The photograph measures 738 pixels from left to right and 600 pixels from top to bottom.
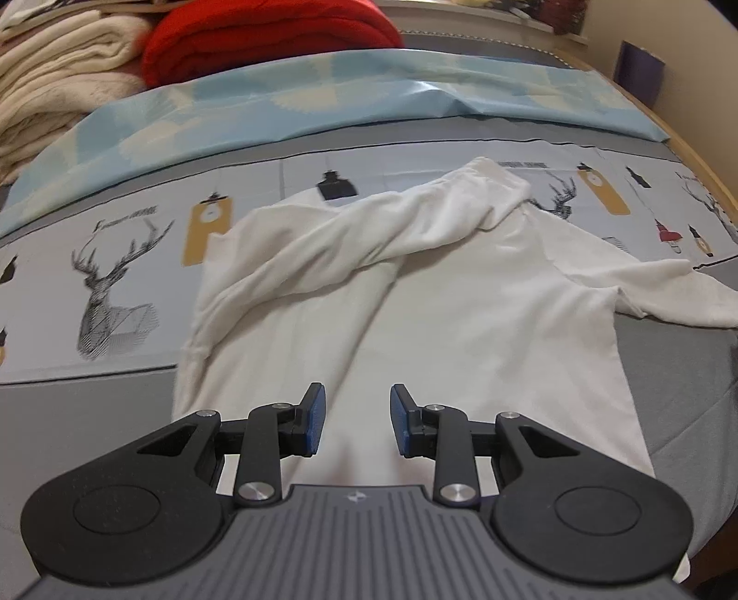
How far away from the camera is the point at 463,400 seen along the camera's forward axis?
0.945 ft

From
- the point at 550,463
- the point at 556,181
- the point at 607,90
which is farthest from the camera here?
the point at 607,90

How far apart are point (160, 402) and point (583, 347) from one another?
432 millimetres

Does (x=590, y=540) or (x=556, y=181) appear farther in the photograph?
(x=556, y=181)

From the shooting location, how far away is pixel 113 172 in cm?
47.1

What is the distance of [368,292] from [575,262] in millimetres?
270

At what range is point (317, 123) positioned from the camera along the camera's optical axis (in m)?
0.528

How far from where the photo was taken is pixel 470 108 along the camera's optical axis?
0.554 meters

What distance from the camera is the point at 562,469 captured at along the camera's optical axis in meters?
0.062

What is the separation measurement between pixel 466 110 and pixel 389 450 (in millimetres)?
600

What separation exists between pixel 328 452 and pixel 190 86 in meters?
0.717

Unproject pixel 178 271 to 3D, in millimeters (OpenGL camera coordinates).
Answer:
(-218, 48, -371)

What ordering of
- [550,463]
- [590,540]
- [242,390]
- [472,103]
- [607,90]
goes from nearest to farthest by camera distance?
[590,540], [550,463], [242,390], [472,103], [607,90]

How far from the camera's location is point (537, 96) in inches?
25.60

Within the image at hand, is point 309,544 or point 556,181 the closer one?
point 309,544

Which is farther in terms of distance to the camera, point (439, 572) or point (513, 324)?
point (513, 324)

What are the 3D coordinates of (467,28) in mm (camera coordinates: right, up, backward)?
(392, 1053, -921)

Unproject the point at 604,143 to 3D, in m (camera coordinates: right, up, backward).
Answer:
(0.552, 0.381, -0.573)

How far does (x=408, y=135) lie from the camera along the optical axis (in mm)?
527

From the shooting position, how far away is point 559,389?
29.0 cm

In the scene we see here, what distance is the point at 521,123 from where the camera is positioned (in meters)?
0.572

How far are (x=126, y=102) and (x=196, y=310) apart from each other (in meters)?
0.557

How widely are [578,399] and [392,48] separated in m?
0.753
